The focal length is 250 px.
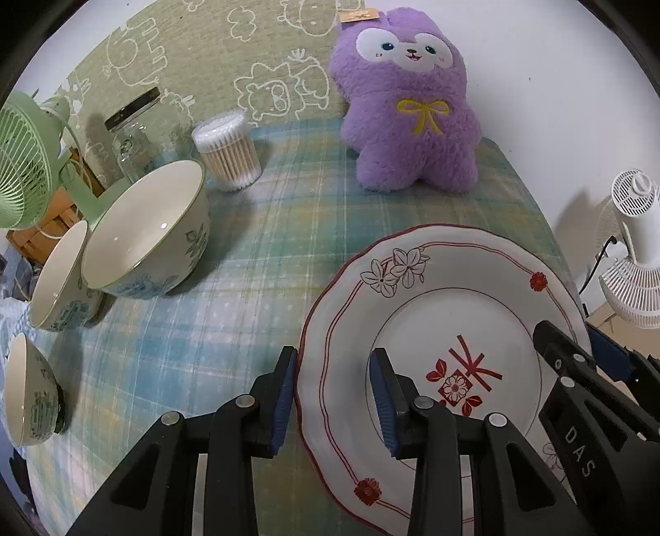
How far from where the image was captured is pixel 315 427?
0.099 meters

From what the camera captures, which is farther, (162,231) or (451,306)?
(162,231)

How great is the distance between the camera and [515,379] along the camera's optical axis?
11.8 cm

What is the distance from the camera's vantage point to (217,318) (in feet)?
0.547

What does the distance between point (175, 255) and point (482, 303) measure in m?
0.195

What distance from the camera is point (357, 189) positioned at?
0.217 meters

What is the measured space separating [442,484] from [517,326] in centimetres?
13.0

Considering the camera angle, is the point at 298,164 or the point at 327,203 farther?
the point at 298,164

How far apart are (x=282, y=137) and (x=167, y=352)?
10.82 inches

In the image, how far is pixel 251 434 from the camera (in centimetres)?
6.6

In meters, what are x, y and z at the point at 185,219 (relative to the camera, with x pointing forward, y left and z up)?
(0.128, 0.087, 0.040)

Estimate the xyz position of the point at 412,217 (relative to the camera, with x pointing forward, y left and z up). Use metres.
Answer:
(0.194, -0.065, 0.056)

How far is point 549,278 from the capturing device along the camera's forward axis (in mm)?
118

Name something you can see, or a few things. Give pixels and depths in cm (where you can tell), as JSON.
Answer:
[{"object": "white plate", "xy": [453, 297], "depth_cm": 14.6}, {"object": "glass jar", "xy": [132, 132]}, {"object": "purple plush toy", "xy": [408, 103], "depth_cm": 15.6}, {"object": "plaid tablecloth", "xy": [247, 264], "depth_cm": 18.8}, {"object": "green fan", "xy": [24, 164]}]

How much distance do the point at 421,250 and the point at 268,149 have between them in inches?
9.45

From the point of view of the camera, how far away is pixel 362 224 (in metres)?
0.195

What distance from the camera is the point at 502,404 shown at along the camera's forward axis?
0.369 feet

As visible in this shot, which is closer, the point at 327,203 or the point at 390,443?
the point at 390,443
